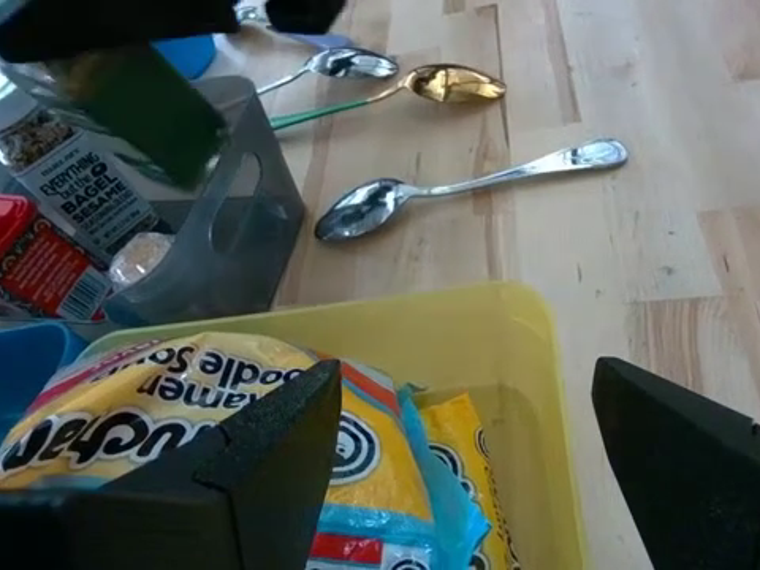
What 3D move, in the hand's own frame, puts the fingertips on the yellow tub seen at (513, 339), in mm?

24 to the right, 28 down and 79 forward

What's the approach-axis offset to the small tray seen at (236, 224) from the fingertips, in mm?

150

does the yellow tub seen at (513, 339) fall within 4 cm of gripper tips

No

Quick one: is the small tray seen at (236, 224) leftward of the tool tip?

Yes

